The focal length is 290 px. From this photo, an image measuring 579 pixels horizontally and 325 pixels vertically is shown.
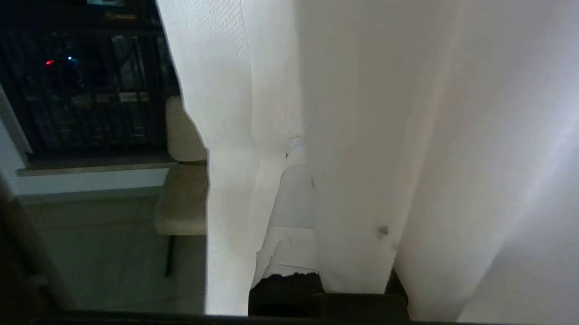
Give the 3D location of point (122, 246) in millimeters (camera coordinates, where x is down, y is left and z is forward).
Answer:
(469, 971, 1671)

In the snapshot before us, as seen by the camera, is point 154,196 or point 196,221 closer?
point 196,221

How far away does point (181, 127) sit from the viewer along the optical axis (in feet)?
5.34

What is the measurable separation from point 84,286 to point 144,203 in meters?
0.60

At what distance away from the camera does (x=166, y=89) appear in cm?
176.3

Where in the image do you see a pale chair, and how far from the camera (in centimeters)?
(180, 198), 151.5 centimeters

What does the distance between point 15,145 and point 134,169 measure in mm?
612

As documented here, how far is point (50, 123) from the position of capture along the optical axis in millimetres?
1697

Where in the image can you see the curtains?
[362,135]

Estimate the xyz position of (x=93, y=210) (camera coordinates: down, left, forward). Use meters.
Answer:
(0.291, 1.265, 1.854)

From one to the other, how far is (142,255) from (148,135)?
76.3cm

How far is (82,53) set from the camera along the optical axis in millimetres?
1545

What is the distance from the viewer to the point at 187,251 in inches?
66.38

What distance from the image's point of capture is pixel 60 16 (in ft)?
4.73

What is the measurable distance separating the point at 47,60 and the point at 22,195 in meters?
0.83

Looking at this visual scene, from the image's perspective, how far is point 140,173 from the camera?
186.9 cm

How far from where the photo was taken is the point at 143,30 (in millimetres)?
1568
